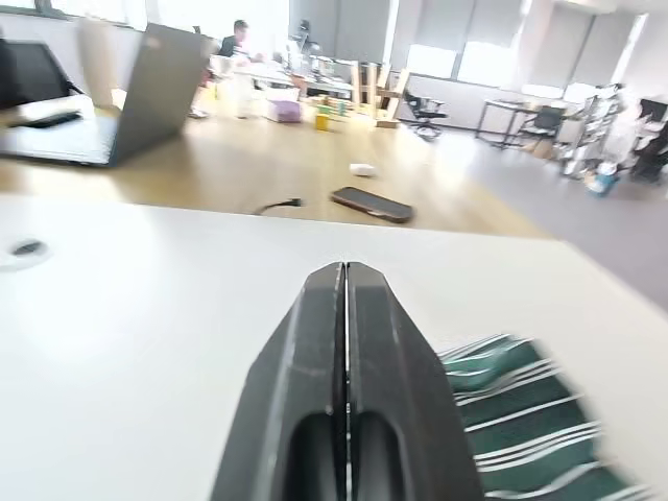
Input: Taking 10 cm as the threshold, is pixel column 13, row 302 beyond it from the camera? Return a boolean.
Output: true
